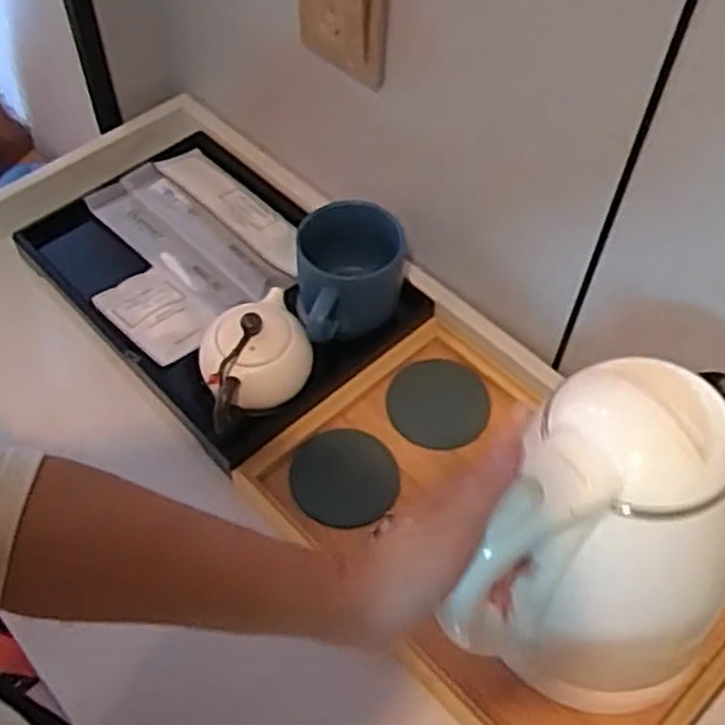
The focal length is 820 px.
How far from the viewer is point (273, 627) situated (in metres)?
0.388

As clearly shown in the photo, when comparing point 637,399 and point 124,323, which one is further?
point 124,323

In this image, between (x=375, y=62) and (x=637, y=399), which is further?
(x=375, y=62)

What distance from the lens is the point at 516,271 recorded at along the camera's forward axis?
0.649 metres

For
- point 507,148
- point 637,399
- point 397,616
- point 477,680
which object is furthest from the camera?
point 507,148

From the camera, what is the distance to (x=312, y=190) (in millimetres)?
789

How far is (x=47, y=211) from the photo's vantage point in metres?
0.757

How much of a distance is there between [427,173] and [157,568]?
394mm

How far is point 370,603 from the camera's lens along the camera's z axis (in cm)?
37.1

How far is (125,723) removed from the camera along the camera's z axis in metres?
0.531

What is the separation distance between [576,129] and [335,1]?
19.6 centimetres

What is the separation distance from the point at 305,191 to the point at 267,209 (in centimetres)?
4.2

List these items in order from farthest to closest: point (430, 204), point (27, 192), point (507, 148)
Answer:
point (27, 192) > point (430, 204) > point (507, 148)

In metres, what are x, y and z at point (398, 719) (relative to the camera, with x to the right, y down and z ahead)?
(0.023, 0.236, 0.537)

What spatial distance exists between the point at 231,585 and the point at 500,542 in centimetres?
12.9

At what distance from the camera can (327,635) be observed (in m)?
0.384

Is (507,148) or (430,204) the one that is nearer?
(507,148)

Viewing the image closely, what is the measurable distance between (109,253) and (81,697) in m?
0.396

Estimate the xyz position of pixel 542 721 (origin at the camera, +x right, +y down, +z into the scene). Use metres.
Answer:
(0.114, 0.228, 0.520)

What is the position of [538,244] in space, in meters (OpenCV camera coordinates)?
(0.133, -0.089, 0.624)

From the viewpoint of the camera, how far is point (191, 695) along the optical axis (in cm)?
54.8

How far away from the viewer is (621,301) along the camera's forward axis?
0.554 metres

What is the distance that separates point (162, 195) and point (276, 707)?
473 millimetres
